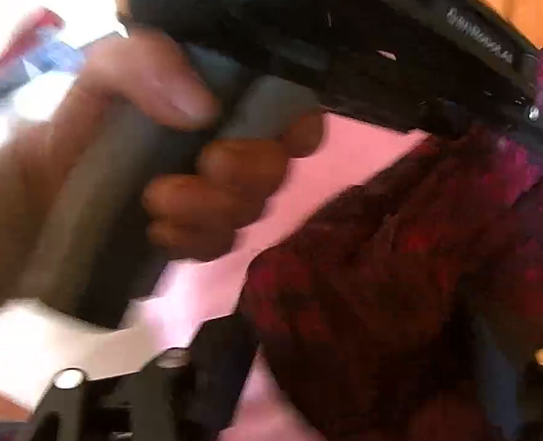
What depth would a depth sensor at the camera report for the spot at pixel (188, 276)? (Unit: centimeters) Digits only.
30.4
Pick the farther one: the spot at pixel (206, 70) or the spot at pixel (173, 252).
spot at pixel (173, 252)
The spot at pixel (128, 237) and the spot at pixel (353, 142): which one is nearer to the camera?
spot at pixel (128, 237)
